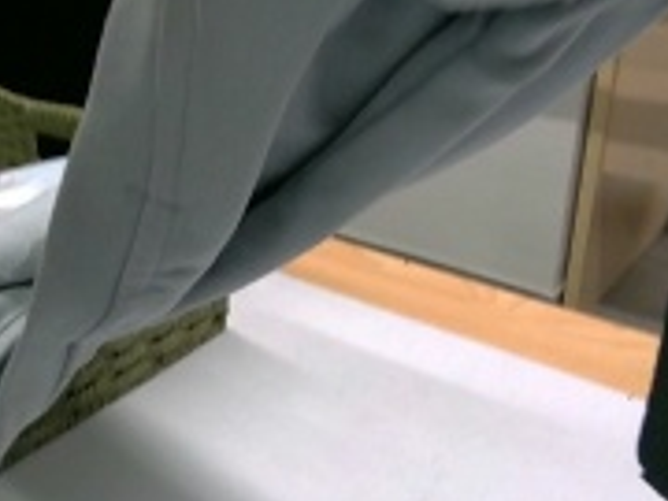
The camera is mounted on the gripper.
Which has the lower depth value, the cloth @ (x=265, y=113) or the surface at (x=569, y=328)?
cloth @ (x=265, y=113)
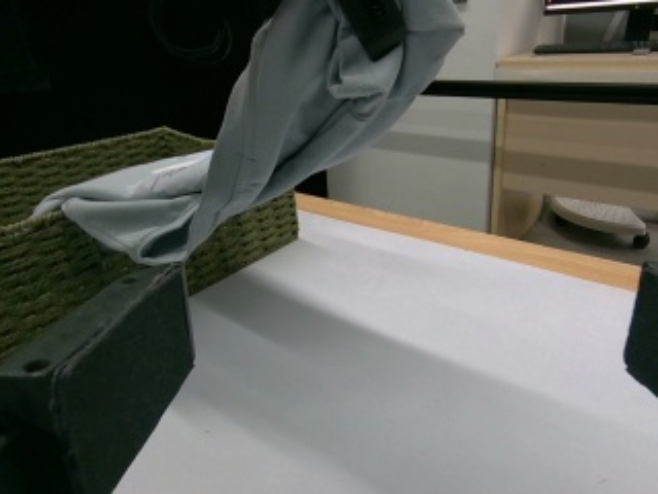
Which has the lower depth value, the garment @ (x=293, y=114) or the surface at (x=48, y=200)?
garment @ (x=293, y=114)
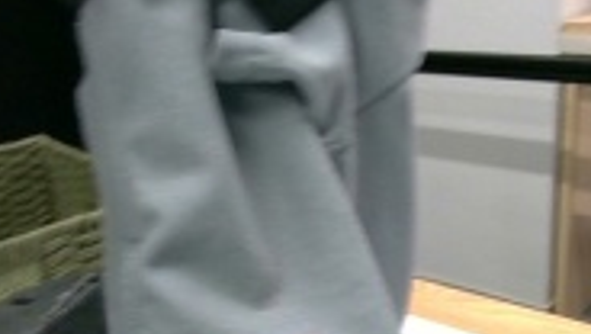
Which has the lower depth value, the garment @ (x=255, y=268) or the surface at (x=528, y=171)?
garment @ (x=255, y=268)
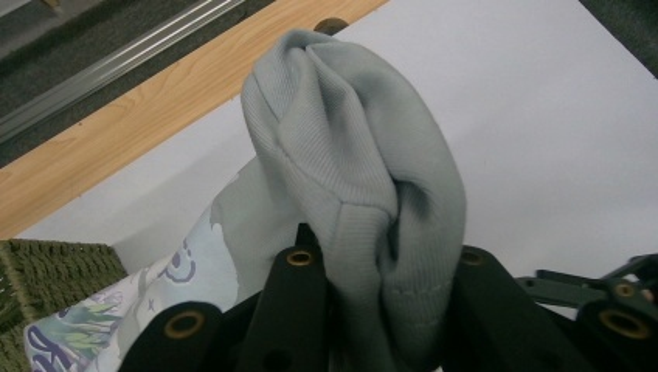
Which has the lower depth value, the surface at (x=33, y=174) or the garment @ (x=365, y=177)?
garment @ (x=365, y=177)
